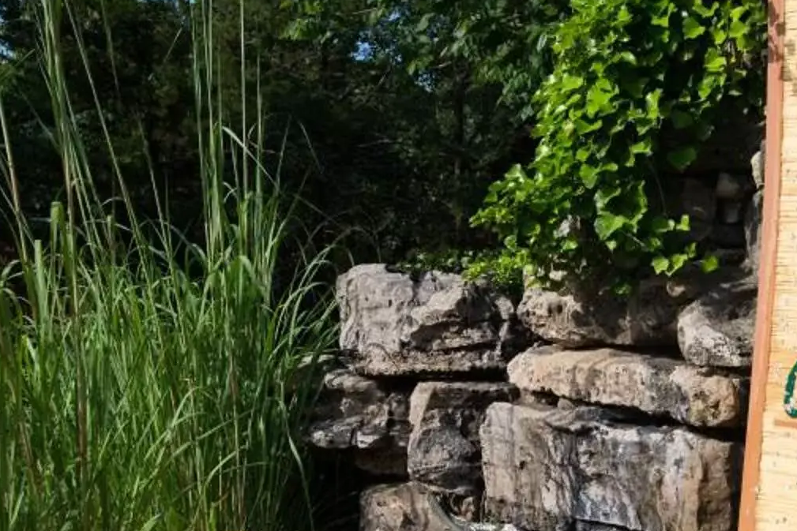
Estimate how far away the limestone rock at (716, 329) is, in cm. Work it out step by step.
Edge pixels: (723, 283), (723, 369)
Actual size ≈ 21.4 cm
Size in pixels = 369 − 283 = 86 px
Focal length ≈ 1290 px
Depth = focal length × actual size / size in pixels = 1290 × 21.4 / 86 = 321.0 cm
